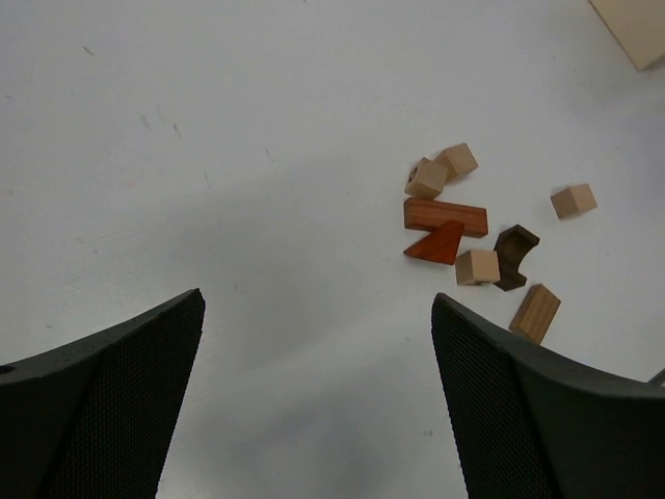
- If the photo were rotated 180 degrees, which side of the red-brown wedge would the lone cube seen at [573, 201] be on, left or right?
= left
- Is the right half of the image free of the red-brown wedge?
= no
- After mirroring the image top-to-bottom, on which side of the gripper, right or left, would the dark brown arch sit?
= right
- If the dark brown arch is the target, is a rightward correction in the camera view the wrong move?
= no
